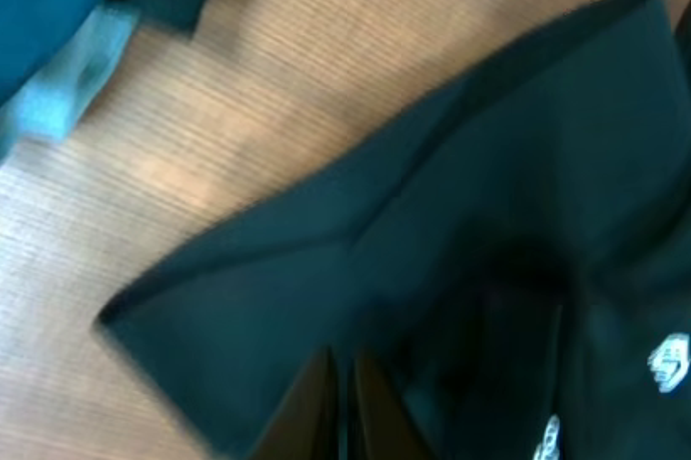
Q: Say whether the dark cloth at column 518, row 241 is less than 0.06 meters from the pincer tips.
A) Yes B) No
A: B
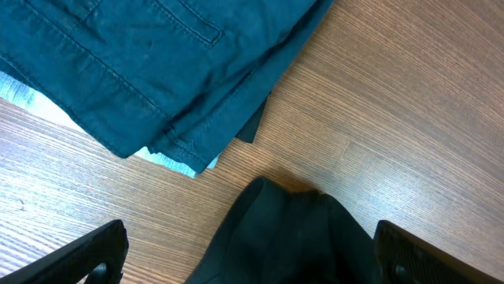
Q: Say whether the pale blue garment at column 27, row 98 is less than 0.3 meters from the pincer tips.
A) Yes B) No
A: A
